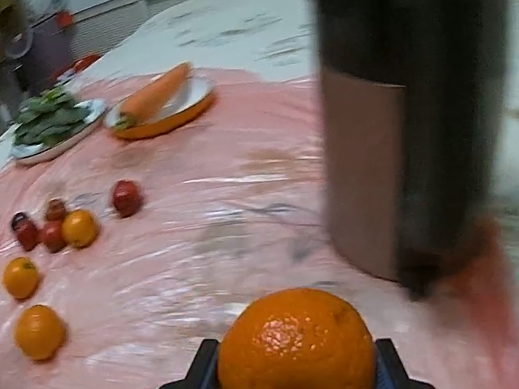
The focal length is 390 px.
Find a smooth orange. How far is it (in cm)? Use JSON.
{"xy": [298, 354], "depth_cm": 9.7}
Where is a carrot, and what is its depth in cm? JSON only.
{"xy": [145, 101], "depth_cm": 49.6}
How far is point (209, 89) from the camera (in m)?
0.54
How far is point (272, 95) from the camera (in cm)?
50.5
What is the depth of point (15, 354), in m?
0.27
